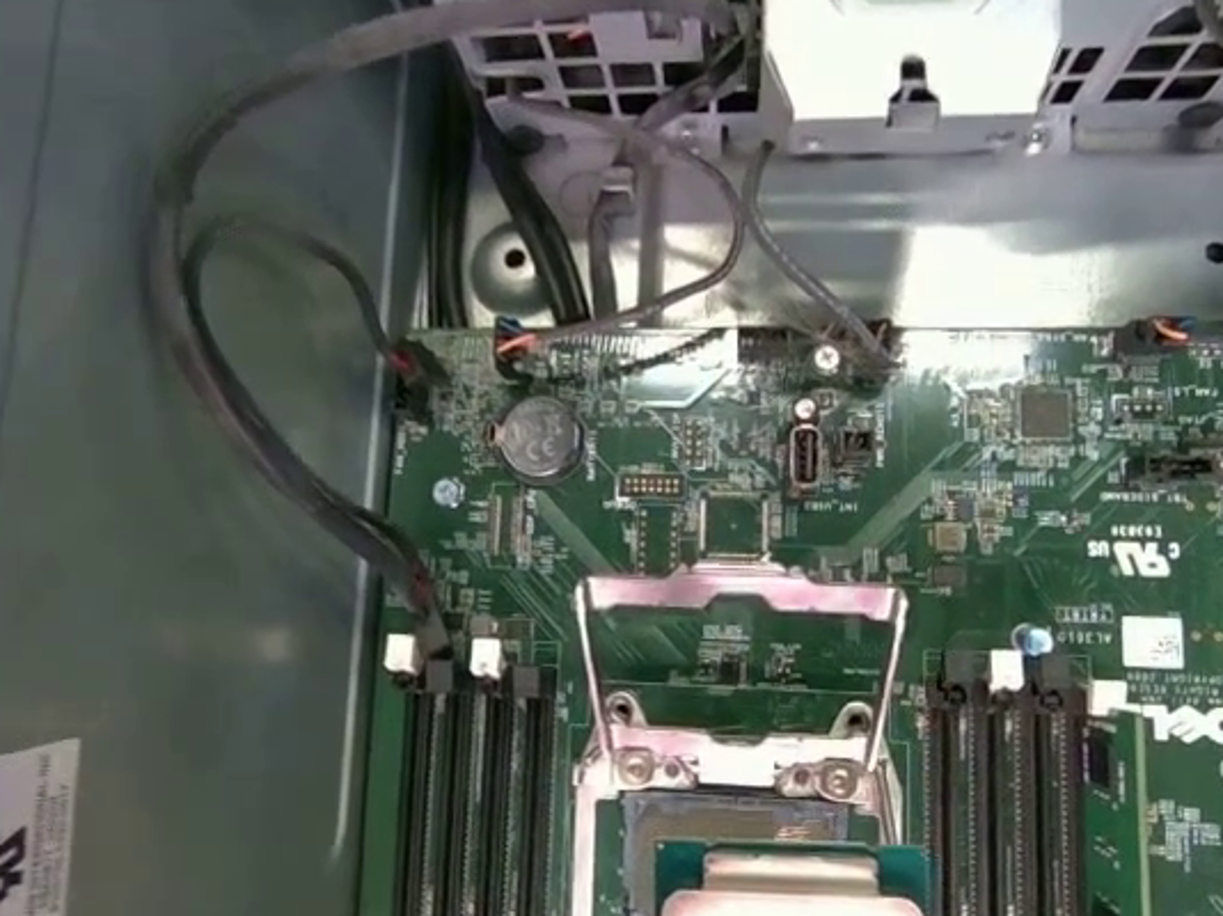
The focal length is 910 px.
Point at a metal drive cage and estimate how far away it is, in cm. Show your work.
Position in the image: (903, 33)
Endpoints: (766, 24), (1059, 24)
Size in pixels = 1059 - 766 = 293 px
Real size ≈ 4.7 cm
Depth = focal length × real size / size in pixels = 910 × 4.7 / 293 = 14.6 cm
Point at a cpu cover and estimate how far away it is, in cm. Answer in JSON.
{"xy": [674, 591], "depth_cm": 17.1}
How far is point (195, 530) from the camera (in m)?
0.16
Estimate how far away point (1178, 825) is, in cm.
20.1
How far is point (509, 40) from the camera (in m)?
0.22
